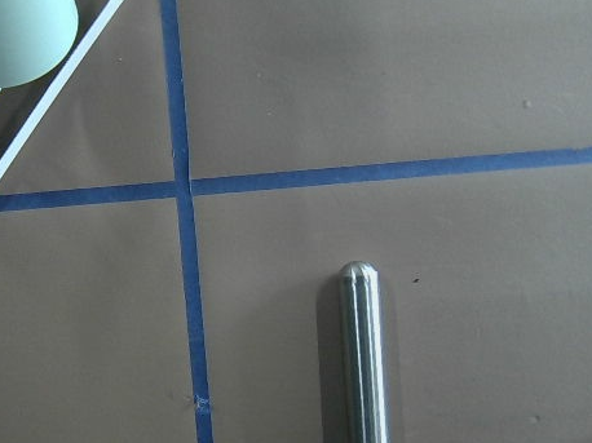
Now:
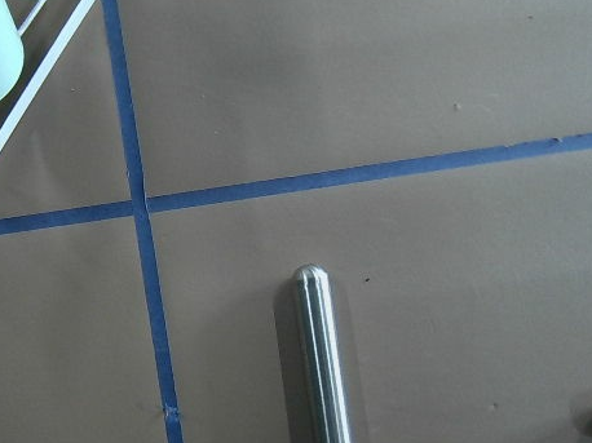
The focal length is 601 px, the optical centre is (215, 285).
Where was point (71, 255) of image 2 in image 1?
[108, 235]
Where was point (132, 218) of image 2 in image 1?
[174, 200]
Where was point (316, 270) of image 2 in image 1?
[365, 268]
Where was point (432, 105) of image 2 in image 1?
[500, 100]
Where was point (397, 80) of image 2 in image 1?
[465, 71]
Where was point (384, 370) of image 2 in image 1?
[426, 374]
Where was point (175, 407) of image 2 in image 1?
[206, 399]
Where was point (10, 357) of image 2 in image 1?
[40, 337]
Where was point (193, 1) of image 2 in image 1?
out of view
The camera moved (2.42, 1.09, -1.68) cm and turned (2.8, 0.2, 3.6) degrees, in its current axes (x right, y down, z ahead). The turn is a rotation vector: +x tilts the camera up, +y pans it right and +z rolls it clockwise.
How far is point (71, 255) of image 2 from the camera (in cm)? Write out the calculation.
Match in image 1: (108, 235)
Lens distortion: small
Without the rotation = (108, 235) rotated by (-2.8, -0.2, -3.6) degrees = (104, 271)
Parallax in x = 104 − 71 = 33 px
Pixels from centre = 104 − 215 = -111 px
Depth = (focal length × move right − pixels from centre × move ahead) ÷ parallax = (601 × 2.42 − (-111) × (-1.68)) ÷ 33 = (1454.42 − 186.48) ÷ 33 = 1267.94 ÷ 33 = 38.4 cm
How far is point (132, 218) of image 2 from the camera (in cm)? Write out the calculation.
Match in image 1: (174, 200)
Lens distortion: small
Without the rotation = (174, 200) rotated by (-2.8, -0.2, -3.6) degrees = (168, 233)
Parallax in x = 168 − 132 = 36 px
Pixels from centre = 168 − 215 = -47 px
Depth = (focal length × move right − pixels from centre × move ahead) ÷ parallax = (601 × 2.42 − (-47) × (-1.68)) ÷ 36 = (1454.42 − 78.96) ÷ 36 = 1375.46 ÷ 36 = 38.2 cm
